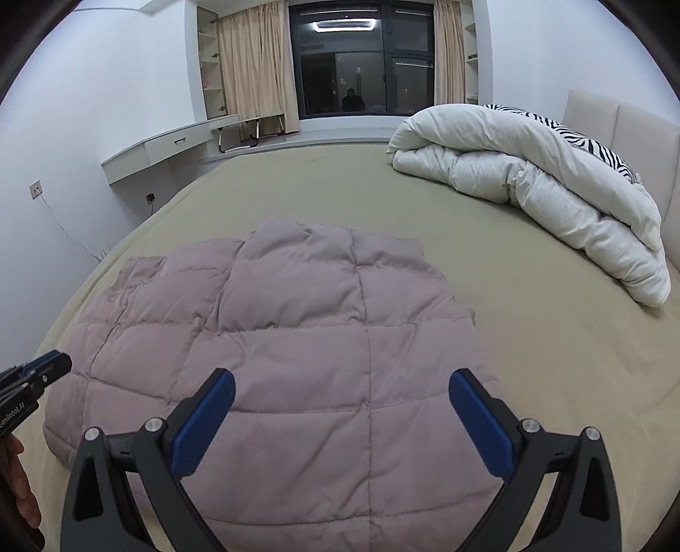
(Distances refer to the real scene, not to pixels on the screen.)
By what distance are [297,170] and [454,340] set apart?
0.770 metres

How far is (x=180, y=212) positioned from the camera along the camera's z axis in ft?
1.975

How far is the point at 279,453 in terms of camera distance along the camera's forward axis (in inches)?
5.31

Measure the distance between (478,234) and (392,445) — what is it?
15.03 inches

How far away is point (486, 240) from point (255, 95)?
2.469 metres

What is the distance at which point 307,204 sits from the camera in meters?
0.530

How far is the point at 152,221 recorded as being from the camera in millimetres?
592

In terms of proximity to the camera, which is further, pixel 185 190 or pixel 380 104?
pixel 380 104

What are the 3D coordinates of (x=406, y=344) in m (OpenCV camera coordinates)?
(0.048, 0.036, 0.184)

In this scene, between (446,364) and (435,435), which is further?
(446,364)

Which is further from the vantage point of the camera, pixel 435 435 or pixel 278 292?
pixel 278 292

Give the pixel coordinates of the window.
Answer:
(361, 64)

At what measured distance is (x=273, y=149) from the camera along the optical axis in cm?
157.1

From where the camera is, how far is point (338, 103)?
2049 millimetres

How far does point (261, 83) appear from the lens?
172.0 centimetres

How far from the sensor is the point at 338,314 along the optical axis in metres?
0.203

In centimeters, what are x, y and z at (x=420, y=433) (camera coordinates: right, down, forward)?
(4.9, 8.7, 14.0)

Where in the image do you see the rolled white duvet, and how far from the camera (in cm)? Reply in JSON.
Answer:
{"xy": [531, 178], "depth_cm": 38.7}

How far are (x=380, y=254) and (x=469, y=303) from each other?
121 millimetres
